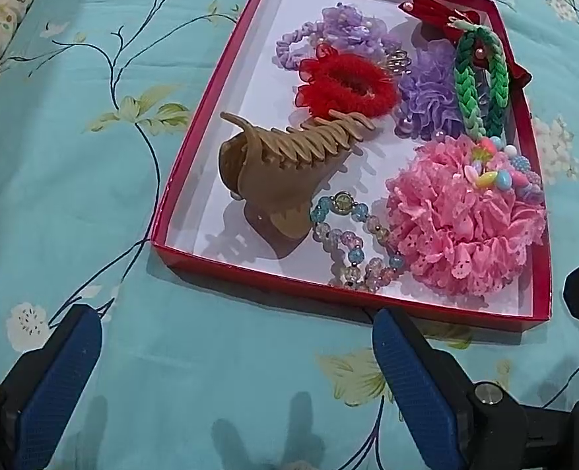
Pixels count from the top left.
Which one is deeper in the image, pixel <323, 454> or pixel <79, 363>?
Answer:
pixel <323, 454>
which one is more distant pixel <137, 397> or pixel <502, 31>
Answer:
pixel <502, 31>
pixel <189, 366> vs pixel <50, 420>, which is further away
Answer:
pixel <189, 366>
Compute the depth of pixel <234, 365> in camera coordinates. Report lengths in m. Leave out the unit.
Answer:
0.186
